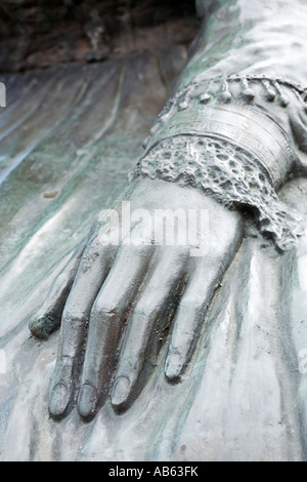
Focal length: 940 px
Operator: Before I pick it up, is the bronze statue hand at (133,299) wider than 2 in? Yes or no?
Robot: yes
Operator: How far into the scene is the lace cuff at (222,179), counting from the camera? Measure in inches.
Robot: 32.7 in
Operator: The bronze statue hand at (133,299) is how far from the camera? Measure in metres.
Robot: 0.747 m
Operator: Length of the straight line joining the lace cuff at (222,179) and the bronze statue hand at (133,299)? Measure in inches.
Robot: 6.0 in
